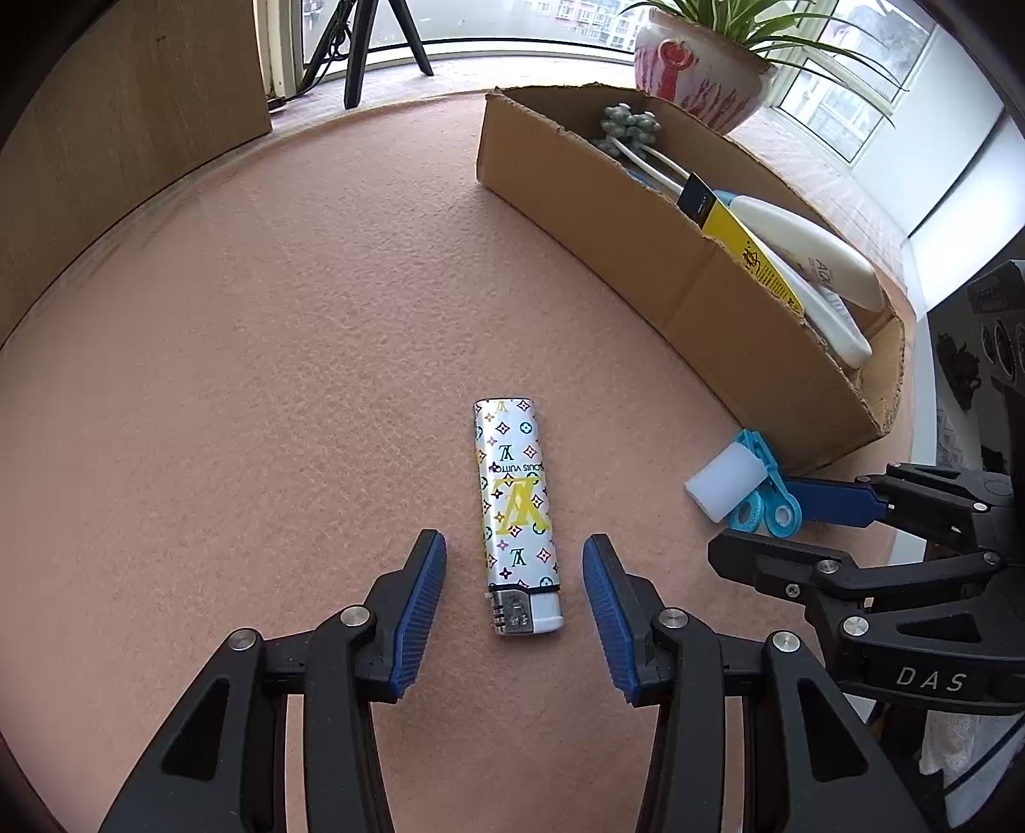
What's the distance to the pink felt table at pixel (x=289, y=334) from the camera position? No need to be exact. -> Maybe 15 cm.
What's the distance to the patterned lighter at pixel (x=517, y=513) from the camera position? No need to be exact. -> Maybe 13 cm.
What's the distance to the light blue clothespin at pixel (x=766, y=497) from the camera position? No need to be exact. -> Maybe 15 cm.
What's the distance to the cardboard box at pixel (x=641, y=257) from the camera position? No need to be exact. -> Maybe 16 cm.
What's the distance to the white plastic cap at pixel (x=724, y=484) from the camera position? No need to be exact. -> Maybe 14 cm.
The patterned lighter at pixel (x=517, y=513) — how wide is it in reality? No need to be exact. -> Roughly 2 cm.
